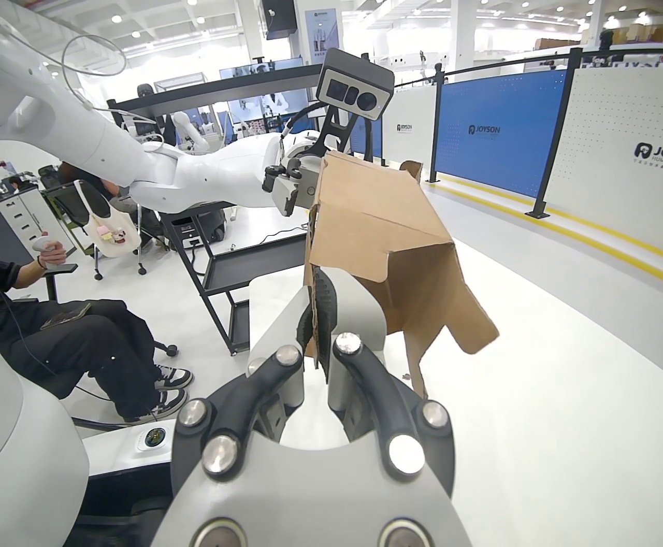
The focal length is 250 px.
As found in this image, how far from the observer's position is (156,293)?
64.05 inches

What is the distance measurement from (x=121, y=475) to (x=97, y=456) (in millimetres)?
94

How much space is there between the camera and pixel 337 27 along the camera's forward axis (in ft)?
10.56

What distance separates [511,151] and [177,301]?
269.7cm

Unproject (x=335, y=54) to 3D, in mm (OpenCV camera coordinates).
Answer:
(10, -197, 217)

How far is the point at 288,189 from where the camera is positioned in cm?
24.8

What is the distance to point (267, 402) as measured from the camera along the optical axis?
2.91 inches

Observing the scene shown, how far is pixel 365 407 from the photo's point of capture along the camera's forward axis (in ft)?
0.23

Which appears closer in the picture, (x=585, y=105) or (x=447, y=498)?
(x=447, y=498)

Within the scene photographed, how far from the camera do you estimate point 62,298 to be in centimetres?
166.6

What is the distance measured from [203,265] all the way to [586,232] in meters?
2.74

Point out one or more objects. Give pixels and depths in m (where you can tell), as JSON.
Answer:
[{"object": "black cart", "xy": [217, 270], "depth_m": 1.097}, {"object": "carton", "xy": [383, 222]}]

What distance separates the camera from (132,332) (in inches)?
33.30

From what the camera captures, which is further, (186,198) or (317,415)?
(186,198)

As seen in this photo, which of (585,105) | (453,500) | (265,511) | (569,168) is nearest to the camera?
(265,511)

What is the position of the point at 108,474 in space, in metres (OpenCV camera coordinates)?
(-0.461, 0.435, 0.498)

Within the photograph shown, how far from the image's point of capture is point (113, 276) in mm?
1871

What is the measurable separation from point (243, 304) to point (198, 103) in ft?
2.80
